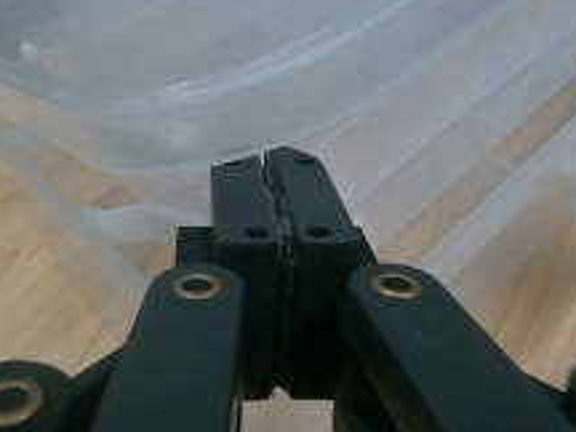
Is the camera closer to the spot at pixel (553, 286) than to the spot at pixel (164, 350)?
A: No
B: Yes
A
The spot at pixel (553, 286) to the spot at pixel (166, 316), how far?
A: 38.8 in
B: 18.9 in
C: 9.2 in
C
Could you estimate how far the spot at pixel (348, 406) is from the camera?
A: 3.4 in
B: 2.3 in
A
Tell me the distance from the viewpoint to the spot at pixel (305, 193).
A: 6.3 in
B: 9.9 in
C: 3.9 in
C
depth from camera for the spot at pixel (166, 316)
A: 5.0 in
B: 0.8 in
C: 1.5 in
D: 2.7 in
D
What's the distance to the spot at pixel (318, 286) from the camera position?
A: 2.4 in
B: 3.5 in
B
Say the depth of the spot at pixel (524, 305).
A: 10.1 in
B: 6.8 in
A
